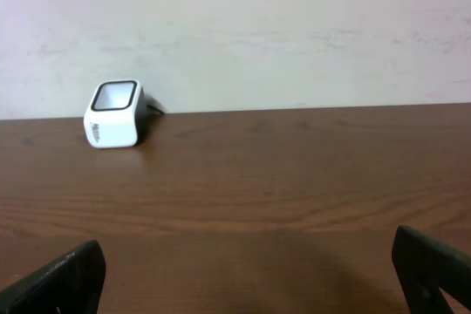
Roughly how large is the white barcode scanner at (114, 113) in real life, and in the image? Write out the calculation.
True size ≈ 10.2 cm
Edges: (85, 113), (146, 113)
Size in pixels = 146 − 85 = 61 px
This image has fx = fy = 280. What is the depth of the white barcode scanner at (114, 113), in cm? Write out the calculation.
Distance = focal length × true size / size in pixels = 280 × 10.2 / 61 = 46.8 cm
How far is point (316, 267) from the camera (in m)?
0.272
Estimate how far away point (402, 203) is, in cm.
34.1
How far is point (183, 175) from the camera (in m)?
0.415
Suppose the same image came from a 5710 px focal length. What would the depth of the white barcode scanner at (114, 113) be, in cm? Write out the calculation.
Distance = focal length × true size / size in pixels = 5710 × 10.2 / 61 = 954.8 cm
